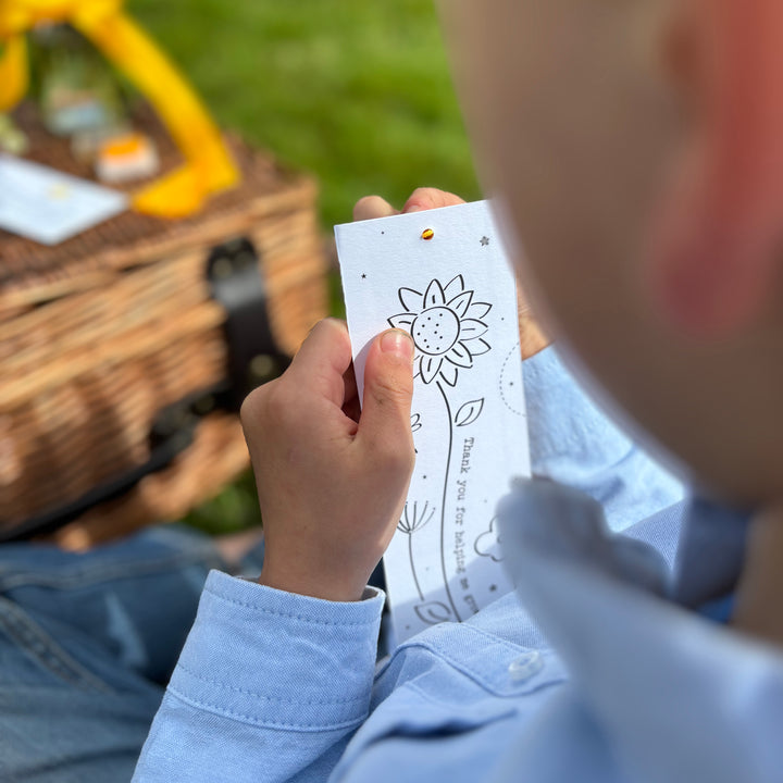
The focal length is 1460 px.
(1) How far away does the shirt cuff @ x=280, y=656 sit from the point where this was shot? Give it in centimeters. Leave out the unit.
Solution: 45.7
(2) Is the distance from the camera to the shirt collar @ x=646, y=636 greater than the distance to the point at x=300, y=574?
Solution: No
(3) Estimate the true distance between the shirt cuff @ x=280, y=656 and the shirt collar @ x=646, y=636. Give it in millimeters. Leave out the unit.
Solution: 157
